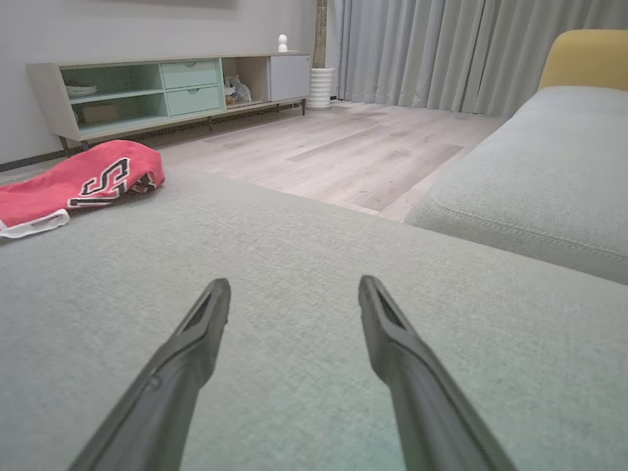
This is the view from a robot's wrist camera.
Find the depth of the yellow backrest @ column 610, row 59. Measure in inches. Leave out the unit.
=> 78.5
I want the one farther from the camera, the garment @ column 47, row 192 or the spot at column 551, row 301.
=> garment @ column 47, row 192
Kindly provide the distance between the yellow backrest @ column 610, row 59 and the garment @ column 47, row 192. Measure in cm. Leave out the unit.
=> 279.1
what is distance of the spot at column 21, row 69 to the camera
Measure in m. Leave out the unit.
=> 1.607
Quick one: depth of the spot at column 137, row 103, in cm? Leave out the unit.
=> 207.8
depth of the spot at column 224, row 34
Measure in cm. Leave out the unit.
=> 252.9
